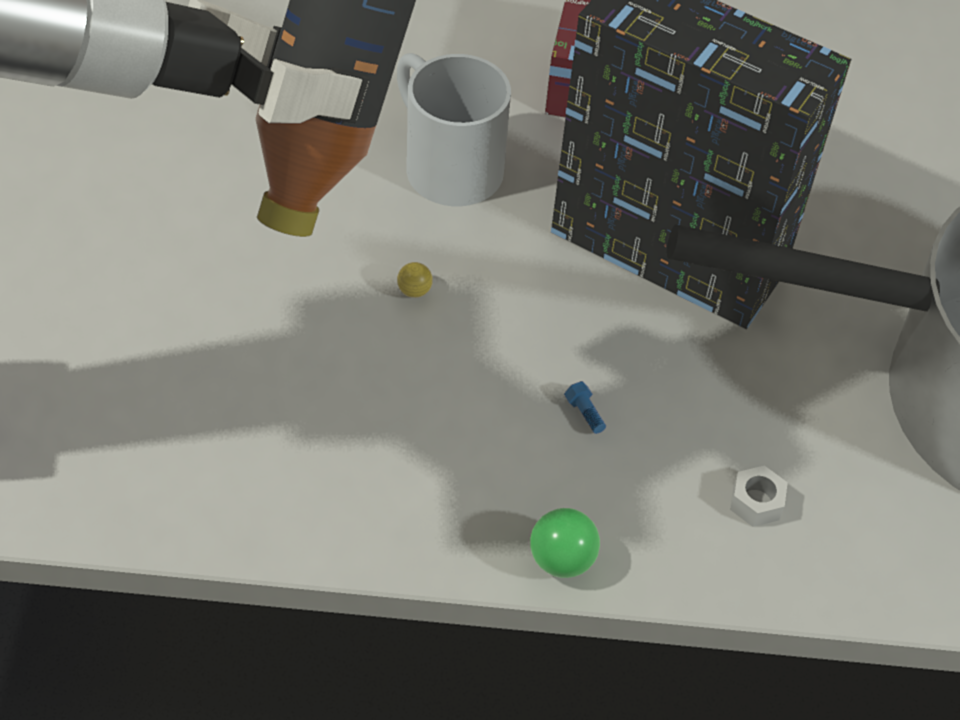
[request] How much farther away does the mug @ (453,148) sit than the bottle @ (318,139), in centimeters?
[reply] Around 34.5 centimetres deeper.
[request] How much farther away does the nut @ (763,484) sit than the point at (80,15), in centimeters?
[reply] Around 34.0 centimetres deeper.
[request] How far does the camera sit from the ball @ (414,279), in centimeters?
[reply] 111.4 centimetres, roughly.
